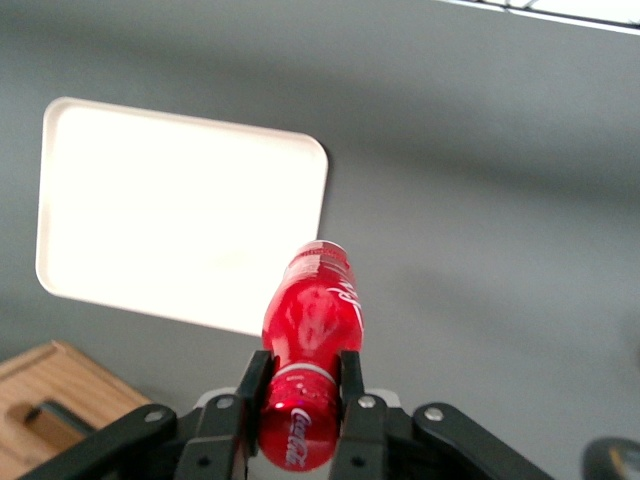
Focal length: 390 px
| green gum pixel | not in view |
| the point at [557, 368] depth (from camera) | 50.3 centimetres |
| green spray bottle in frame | no |
